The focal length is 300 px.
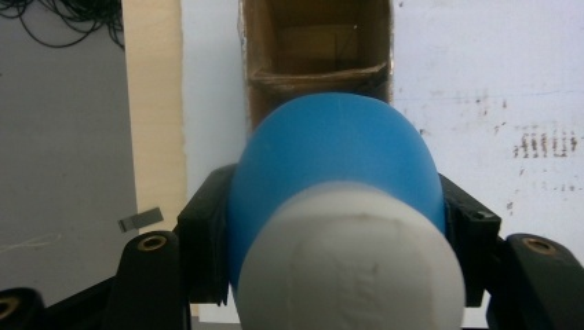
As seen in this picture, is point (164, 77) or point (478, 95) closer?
point (478, 95)

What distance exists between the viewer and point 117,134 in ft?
3.588

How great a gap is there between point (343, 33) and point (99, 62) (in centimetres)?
106.9

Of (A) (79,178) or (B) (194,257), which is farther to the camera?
(A) (79,178)

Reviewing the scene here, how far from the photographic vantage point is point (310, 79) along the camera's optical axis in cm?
23.8

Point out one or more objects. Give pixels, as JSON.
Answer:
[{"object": "white cap", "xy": [349, 264]}]

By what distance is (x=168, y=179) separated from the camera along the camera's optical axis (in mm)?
418

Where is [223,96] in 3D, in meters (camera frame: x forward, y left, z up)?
(0.388, 0.089, 0.089)

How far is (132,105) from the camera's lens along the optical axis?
413mm

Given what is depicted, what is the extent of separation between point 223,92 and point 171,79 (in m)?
0.078

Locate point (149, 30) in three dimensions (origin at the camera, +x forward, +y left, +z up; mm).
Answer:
(400, 192, 182)

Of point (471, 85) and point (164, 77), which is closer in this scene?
point (471, 85)

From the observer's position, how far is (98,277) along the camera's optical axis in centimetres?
115.7

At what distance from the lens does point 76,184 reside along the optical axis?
1.126 m

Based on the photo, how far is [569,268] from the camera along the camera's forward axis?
61 millimetres

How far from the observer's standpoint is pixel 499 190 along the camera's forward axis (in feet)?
1.213

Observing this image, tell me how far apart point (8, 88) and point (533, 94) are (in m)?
1.567

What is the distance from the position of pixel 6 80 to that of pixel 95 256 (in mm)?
742
